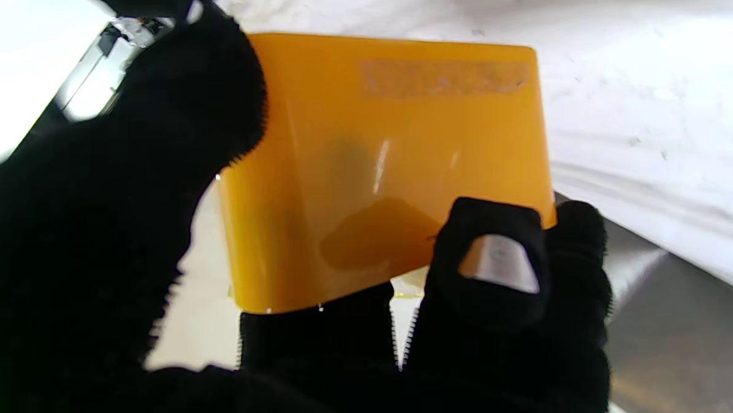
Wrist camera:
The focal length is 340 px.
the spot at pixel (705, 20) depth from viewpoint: 17.0 centimetres.
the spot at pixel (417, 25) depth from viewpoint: 34.6 centimetres.
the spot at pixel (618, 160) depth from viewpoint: 32.4 centimetres.
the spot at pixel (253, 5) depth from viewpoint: 65.5 centimetres.
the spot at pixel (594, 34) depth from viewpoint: 22.0 centimetres.
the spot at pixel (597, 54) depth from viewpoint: 23.3 centimetres.
